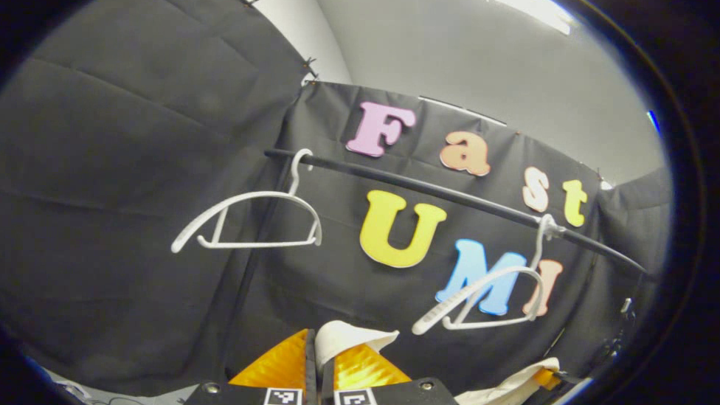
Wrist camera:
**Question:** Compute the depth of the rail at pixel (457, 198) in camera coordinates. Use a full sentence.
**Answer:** The distance from the camera to the rail at pixel (457, 198) is 35.8 cm.

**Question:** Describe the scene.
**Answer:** Two white hangers hang from a dark rail in front of a black fabric backdrop with colourful letters on it. A gripper with yellow-orange fingers and black-and-white markers is at the bottom of the view, with some whitish cloth behind it.

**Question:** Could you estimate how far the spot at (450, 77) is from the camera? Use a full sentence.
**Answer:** Seen from the camera, the spot at (450, 77) lies at a depth of 212.1 cm.

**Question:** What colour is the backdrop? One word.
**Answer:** Black

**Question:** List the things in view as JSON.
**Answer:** ["white hangers", "dark rail", "colourful letters", "black fabric backdrop", "gripper with yellow-orange fingers", "white cloth", "ceiling light"]

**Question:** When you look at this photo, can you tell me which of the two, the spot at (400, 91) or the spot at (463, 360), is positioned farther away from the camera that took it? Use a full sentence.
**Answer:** Measured from the camera, the farther of the spot at (400, 91) and the spot at (463, 360) is the spot at (400, 91).

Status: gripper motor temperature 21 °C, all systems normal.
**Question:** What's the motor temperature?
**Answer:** 21 °C

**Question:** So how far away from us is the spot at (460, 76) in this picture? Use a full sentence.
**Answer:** From where the picture was taken, the spot at (460, 76) is about 204.3 cm away.

